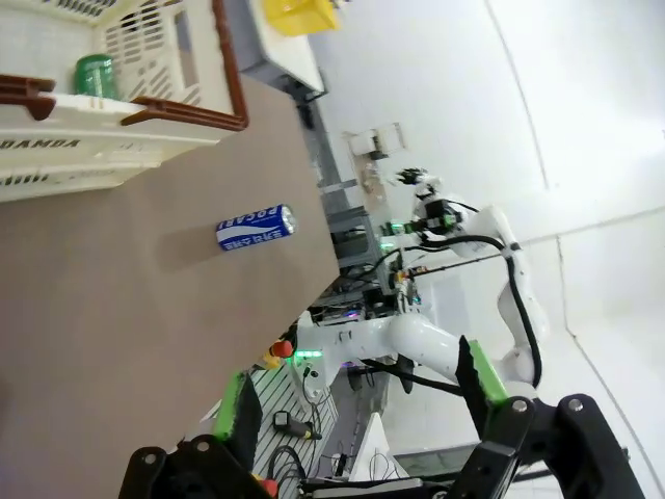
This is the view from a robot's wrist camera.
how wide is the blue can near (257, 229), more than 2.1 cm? yes
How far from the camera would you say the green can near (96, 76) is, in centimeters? about 34.2 cm
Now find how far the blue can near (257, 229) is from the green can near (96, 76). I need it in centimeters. about 33.5 cm
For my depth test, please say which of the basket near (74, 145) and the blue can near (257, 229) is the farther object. the blue can
